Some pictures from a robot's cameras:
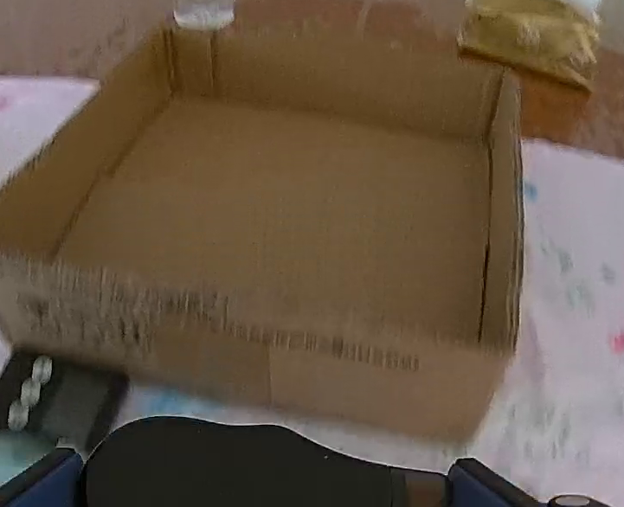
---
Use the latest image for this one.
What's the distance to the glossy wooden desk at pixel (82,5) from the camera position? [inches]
25.3 inches

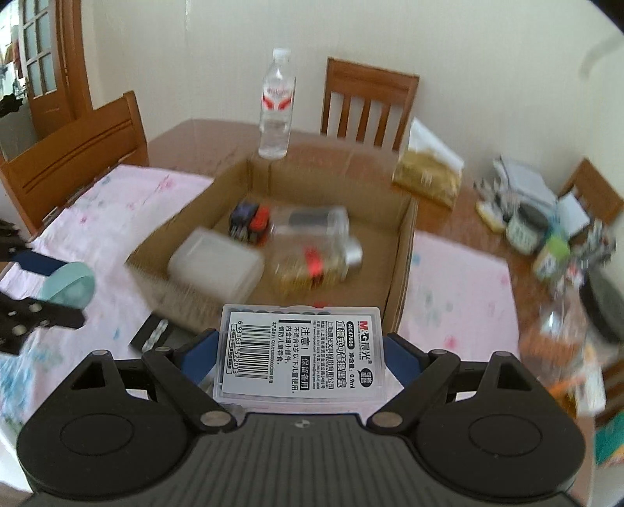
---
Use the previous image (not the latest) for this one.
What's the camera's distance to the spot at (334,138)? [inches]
17.6 inches

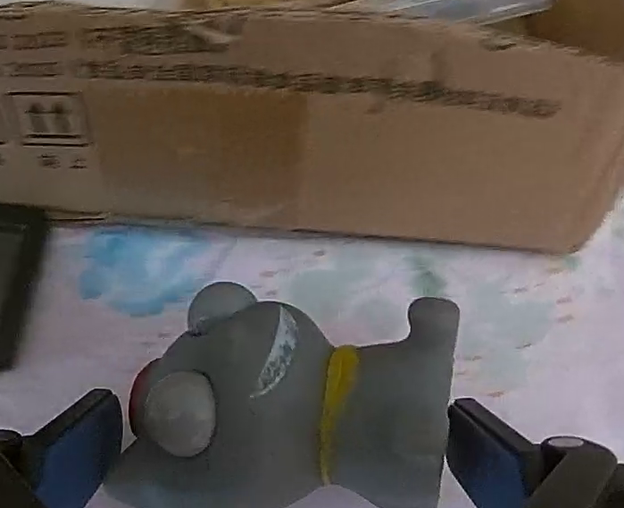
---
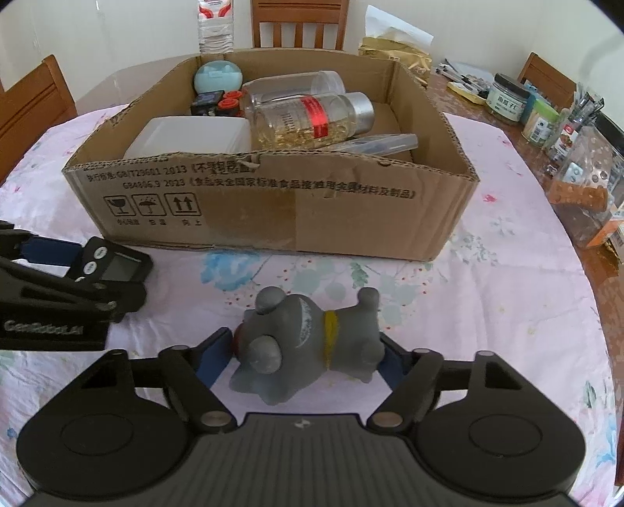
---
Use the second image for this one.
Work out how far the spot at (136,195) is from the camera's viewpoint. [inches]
17.2 inches

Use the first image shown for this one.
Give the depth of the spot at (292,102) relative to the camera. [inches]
18.3 inches

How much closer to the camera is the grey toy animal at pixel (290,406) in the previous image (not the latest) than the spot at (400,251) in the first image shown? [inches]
10.1 inches

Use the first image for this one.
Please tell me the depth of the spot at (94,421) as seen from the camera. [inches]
11.3 inches

